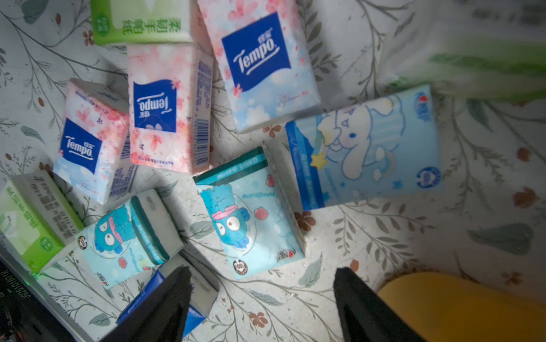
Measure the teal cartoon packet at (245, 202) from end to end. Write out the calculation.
True size ≈ 7.2 cm
Edges: (229, 162), (273, 267)
Size in the image = sqrt((273 - 229)^2 + (267 - 162)^2) = 114 px
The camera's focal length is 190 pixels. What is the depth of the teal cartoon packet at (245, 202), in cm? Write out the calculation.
Depth = focal length * true size / size in the image = 190 * 7.2 / 114 = 12.0 cm
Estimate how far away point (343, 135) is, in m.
0.107
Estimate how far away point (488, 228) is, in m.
0.124
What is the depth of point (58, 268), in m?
0.221
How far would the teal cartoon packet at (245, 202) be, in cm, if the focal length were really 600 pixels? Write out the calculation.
Depth = focal length * true size / size in the image = 600 * 7.2 / 114 = 37.9 cm
